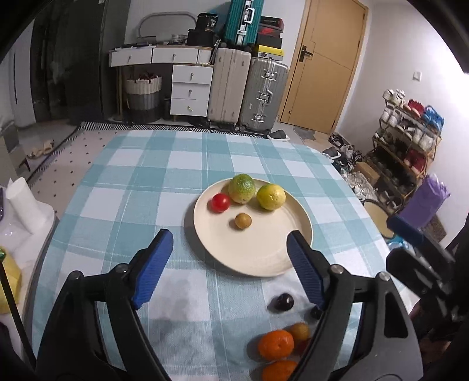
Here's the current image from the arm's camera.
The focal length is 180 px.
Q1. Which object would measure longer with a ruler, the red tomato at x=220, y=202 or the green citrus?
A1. green citrus

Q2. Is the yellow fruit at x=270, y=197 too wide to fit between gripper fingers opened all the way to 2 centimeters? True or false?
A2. True

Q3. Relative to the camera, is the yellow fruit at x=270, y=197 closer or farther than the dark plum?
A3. farther

